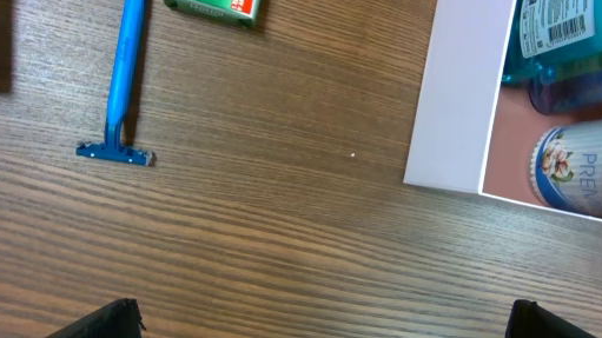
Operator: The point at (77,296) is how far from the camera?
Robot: Approximately 25 centimeters
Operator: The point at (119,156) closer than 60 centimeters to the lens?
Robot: Yes
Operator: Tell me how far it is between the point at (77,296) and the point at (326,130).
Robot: Approximately 20 centimeters
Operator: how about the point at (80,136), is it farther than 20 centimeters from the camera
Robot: Yes
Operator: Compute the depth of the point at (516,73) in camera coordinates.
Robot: Approximately 28 centimeters
